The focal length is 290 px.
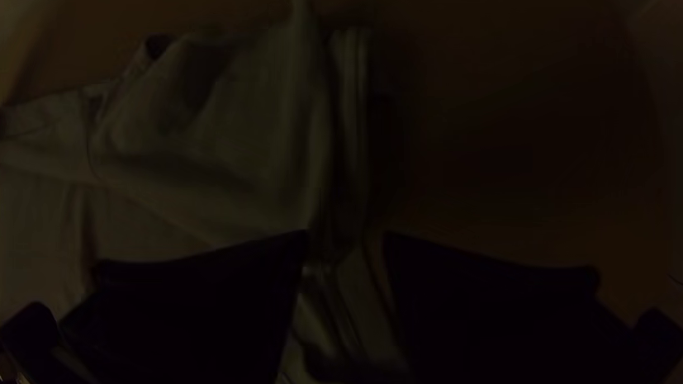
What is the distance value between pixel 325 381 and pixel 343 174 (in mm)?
110

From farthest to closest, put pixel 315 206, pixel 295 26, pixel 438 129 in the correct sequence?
pixel 438 129
pixel 295 26
pixel 315 206

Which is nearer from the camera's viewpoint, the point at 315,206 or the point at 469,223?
the point at 315,206

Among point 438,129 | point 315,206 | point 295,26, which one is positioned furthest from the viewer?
point 438,129

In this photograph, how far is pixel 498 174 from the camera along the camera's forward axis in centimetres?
14.7

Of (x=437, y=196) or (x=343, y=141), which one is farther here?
(x=437, y=196)

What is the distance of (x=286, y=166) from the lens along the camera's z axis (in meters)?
0.110

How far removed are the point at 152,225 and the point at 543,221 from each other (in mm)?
240

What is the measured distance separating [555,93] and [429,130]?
108 mm

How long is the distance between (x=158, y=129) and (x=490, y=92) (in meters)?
0.207

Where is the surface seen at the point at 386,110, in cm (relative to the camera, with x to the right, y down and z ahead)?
(2.5, -4.5, 15.2)

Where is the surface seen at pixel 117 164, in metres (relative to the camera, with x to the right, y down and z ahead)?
(-0.144, -0.013, 0.140)

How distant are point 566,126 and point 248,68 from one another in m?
0.214

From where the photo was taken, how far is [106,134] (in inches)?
5.67

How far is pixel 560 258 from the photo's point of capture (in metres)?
0.140

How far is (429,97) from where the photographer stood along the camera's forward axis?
0.501ft

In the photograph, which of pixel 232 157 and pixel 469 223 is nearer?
pixel 232 157

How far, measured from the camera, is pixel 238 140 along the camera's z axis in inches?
4.73

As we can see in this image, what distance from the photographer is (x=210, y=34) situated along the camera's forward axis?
0.161 meters

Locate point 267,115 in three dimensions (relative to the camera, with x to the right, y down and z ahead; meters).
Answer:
(-0.033, -0.034, 0.120)

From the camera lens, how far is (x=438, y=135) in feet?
0.493

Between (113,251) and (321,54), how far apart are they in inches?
7.39

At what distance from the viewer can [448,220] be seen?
0.476 feet
